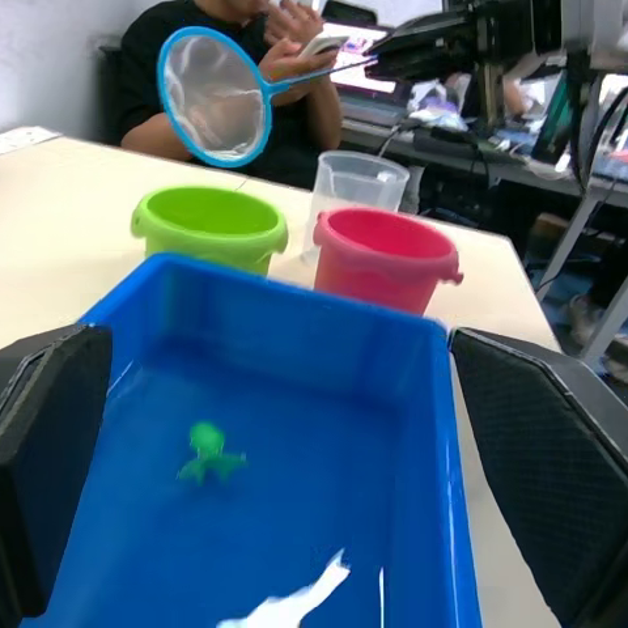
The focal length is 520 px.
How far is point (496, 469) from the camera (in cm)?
8.1
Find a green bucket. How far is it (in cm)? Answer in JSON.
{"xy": [206, 236], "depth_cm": 35.6}
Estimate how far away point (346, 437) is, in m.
0.32
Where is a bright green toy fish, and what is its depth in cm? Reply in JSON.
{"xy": [206, 437], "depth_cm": 27.7}
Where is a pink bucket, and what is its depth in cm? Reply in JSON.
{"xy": [382, 258], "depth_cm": 37.8}
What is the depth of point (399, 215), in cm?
48.4
